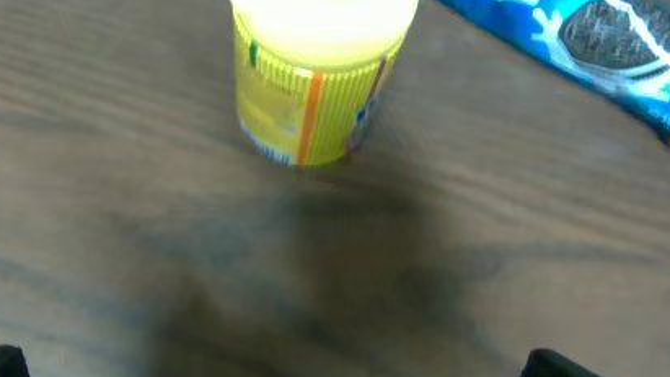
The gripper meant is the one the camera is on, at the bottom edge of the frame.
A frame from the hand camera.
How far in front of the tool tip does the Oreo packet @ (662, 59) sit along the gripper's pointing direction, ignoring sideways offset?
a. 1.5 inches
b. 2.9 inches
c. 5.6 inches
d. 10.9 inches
c

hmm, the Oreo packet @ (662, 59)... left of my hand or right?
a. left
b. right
b

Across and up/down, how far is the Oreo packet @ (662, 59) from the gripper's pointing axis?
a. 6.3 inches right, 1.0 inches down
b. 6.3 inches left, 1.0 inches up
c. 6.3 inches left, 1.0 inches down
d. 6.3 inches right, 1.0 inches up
d

